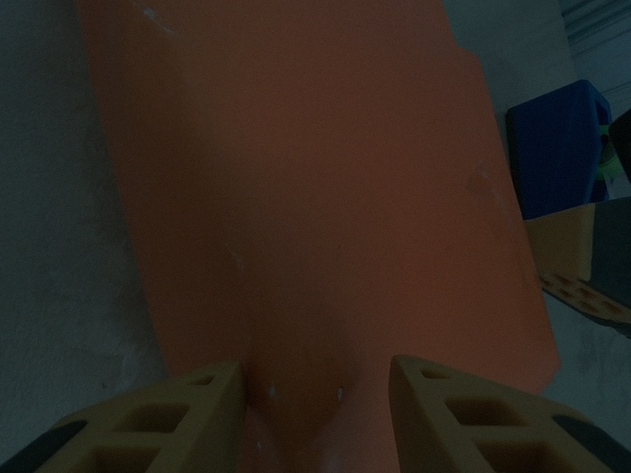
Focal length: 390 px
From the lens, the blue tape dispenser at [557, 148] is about 32 cm away.
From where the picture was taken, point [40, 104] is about 13 cm away.
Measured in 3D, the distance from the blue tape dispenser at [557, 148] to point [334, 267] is 31 cm.
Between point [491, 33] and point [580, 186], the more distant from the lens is point [491, 33].
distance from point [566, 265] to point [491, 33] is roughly 30 cm
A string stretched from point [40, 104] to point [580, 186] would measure 35 cm.
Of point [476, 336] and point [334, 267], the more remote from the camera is point [476, 336].
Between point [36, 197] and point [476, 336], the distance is 16 cm.
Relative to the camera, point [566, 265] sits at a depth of 17 cm.
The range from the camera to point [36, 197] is 12 cm.
